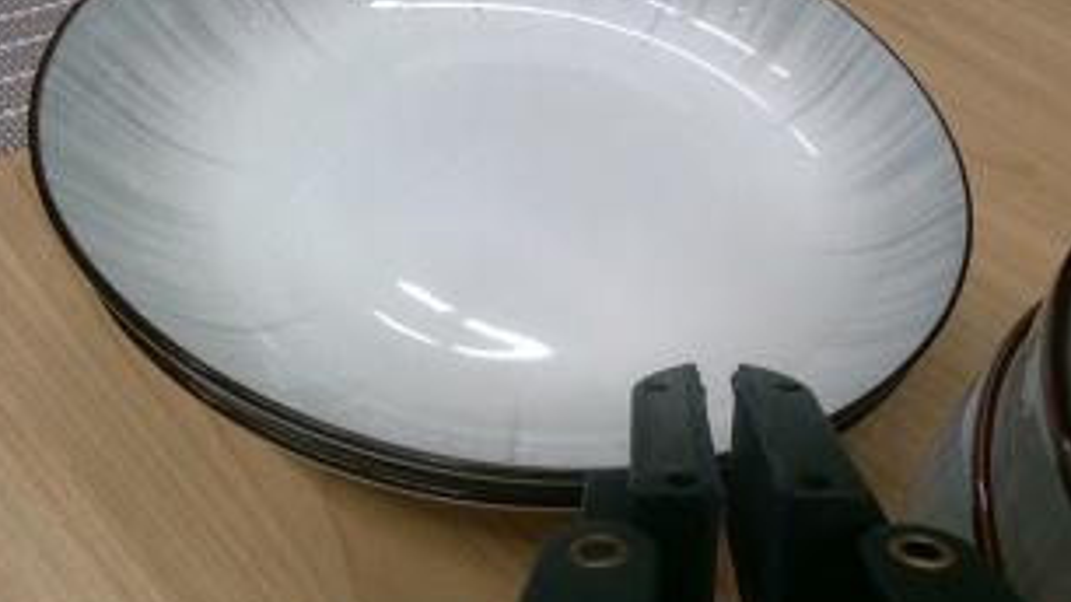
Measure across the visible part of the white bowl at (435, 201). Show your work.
Actual size ≈ 15.7 cm
Opposite edges: (68, 239), (967, 239)
Apparent size = 967 - 68 = 899 px
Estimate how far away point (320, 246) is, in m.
0.157
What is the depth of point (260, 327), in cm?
13.5
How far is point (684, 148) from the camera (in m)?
0.199
